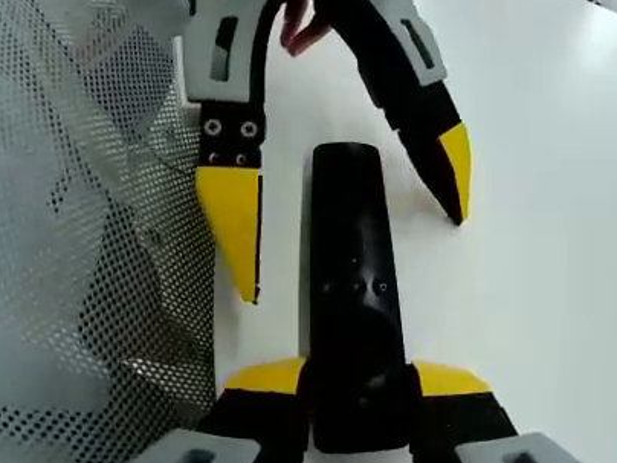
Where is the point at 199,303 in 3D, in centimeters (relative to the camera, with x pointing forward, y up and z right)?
(15.2, -3.6, -5.5)

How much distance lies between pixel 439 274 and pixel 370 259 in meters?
0.037

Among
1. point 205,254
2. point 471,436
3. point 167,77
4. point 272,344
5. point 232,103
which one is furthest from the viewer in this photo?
point 167,77

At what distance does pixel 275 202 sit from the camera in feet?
0.564

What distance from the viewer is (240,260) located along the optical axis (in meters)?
0.118

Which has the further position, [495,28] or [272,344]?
[495,28]

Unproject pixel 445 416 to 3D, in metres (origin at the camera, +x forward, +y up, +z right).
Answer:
(0.069, -0.049, 0.034)

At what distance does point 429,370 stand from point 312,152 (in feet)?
0.457

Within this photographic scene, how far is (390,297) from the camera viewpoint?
0.125 metres

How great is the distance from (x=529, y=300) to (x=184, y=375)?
168 mm

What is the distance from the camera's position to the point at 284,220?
16.5 centimetres

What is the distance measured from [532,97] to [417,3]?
221 millimetres

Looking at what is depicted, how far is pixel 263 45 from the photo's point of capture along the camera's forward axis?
0.103m

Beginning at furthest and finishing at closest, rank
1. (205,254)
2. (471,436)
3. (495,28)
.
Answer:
1. (495,28)
2. (205,254)
3. (471,436)

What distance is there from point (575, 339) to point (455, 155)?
0.112m

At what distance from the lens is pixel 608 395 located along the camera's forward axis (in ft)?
0.298

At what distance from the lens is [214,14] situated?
0.090 metres

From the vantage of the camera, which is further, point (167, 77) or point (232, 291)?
point (167, 77)

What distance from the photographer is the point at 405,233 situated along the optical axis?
15.4cm

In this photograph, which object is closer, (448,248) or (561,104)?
(448,248)

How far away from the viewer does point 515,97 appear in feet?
0.679

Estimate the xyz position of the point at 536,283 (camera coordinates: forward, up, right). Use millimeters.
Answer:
(130, -28, 113)

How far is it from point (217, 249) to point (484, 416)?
137 mm
